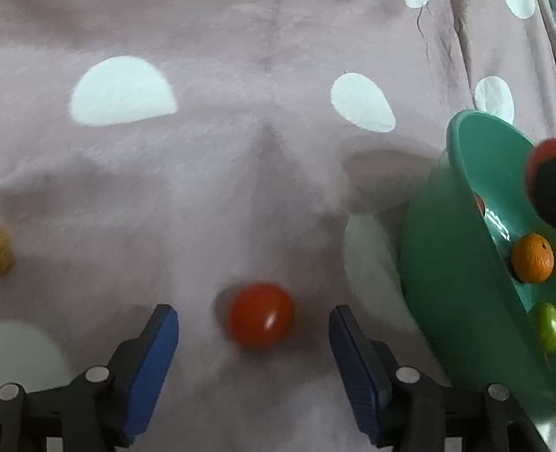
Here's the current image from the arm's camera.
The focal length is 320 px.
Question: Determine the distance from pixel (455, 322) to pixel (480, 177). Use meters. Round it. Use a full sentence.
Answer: A straight line from pixel (455, 322) to pixel (480, 177) would be 0.15 meters long.

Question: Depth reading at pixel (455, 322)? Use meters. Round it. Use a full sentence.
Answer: The distance between the lens and pixel (455, 322) is 0.11 meters.

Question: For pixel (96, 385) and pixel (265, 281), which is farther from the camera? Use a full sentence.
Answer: Seen from the camera, of pixel (96, 385) and pixel (265, 281) the further one is pixel (265, 281).

